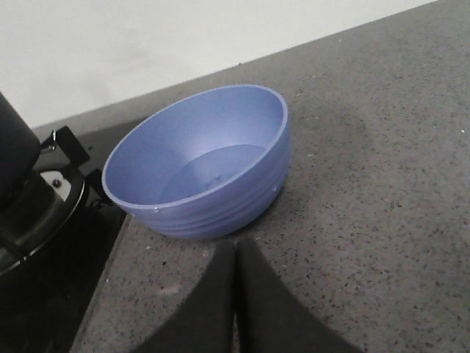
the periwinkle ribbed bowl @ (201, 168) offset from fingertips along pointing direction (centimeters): 22
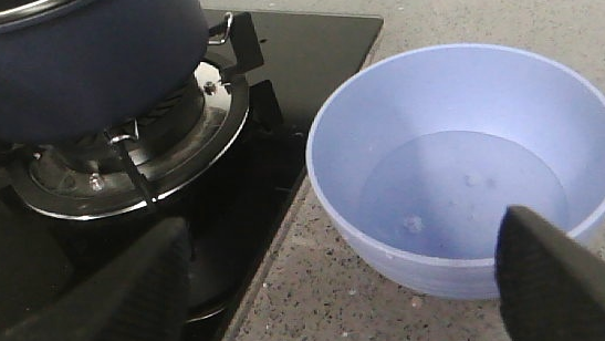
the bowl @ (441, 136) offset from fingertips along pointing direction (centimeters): 21
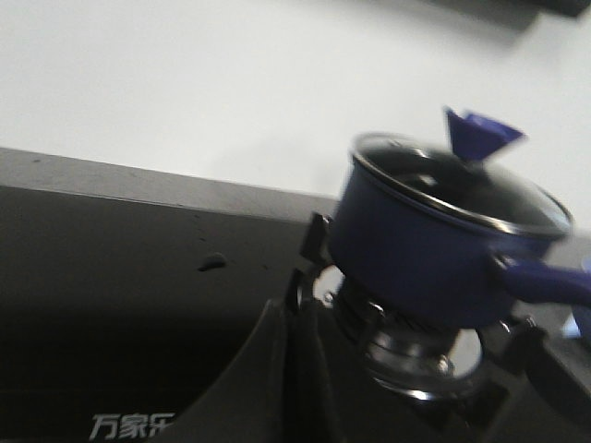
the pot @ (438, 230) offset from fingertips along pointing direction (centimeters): 16
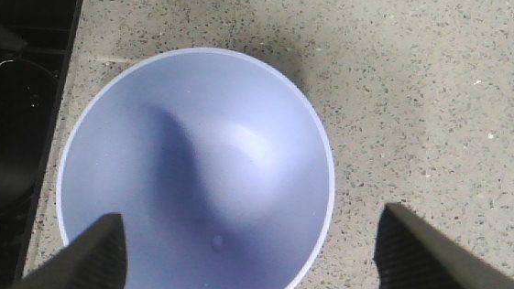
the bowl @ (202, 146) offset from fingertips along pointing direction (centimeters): 18
